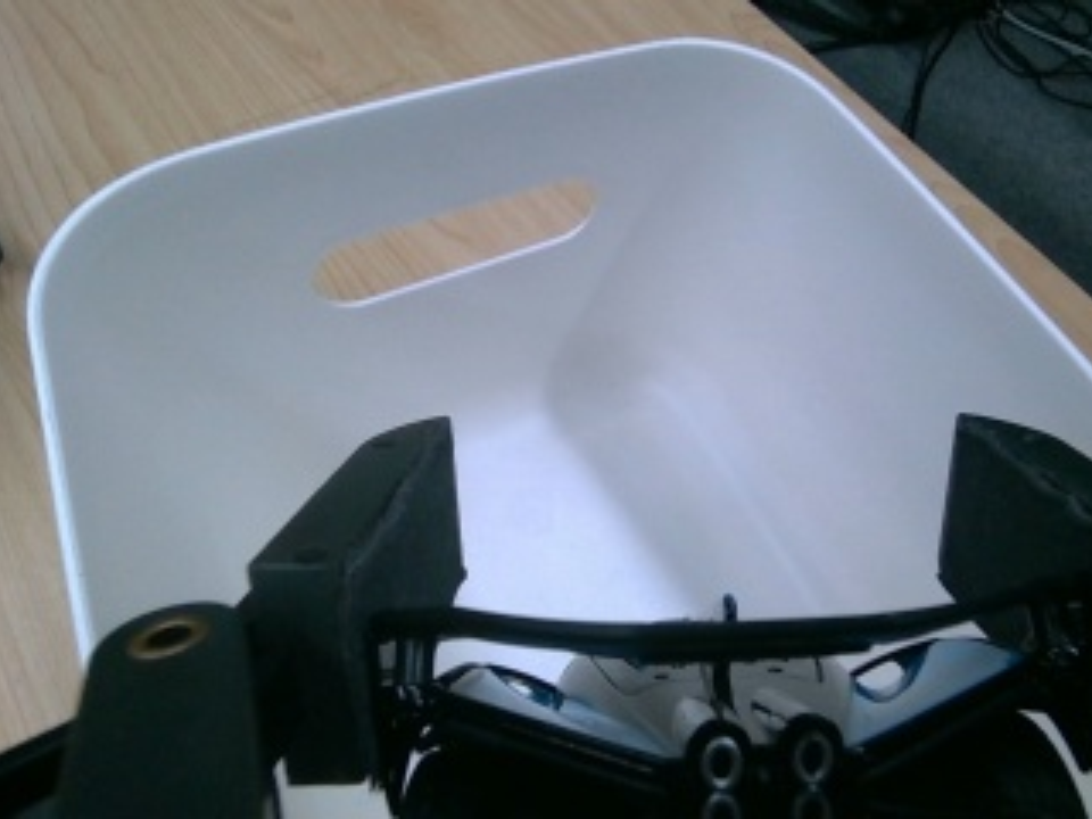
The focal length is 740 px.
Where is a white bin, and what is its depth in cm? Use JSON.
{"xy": [704, 366], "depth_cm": 29.2}
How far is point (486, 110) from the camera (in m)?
0.178
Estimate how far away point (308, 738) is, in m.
0.066
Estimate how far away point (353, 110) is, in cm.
16.2
